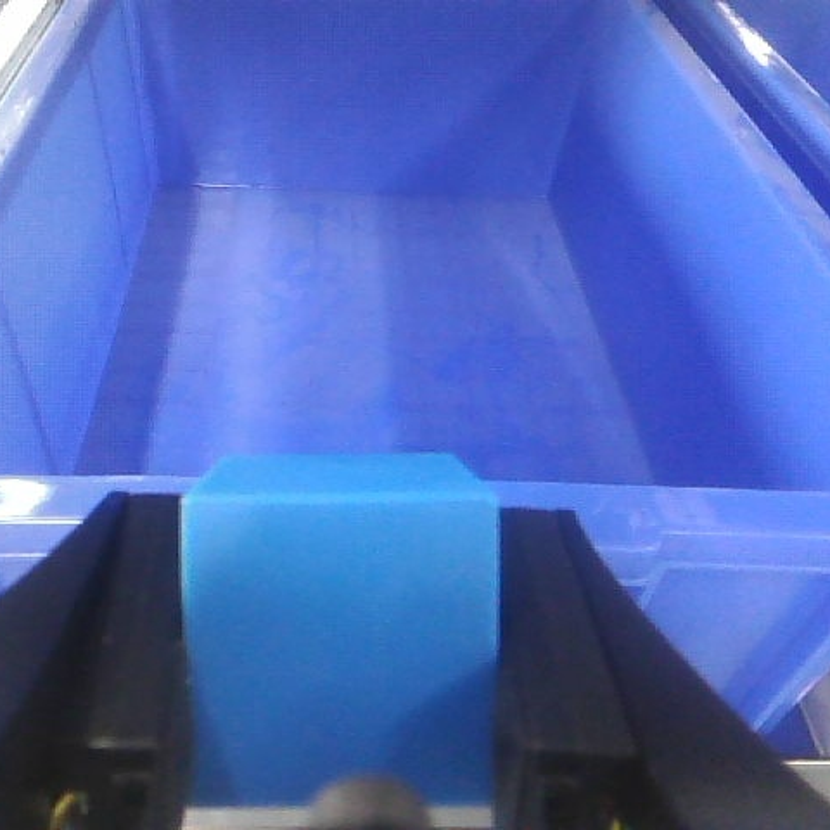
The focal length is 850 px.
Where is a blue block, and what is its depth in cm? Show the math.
Pixel: (343, 571)
Edge pixels: (185, 630), (497, 630)
Span in pixels = 497 − 185 = 312 px
True span ≈ 3.4 cm
Depth = focal length × true span ÷ span in pixels = 850 × 3.4 ÷ 312 = 9.3 cm
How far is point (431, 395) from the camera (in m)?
0.511
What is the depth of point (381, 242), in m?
0.626
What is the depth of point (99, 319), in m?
0.499
